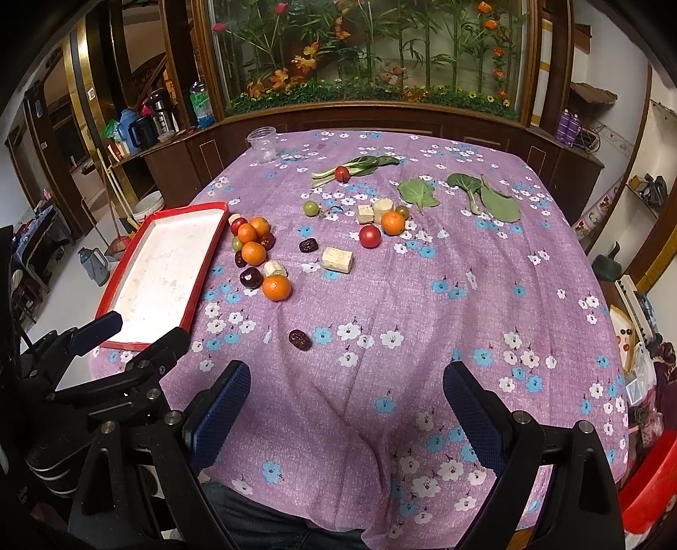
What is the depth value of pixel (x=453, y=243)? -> 14.1 inches
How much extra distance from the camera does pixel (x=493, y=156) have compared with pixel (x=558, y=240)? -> 8.7 inches
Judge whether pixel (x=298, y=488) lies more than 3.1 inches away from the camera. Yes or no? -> yes
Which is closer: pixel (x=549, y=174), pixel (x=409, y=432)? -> pixel (x=409, y=432)
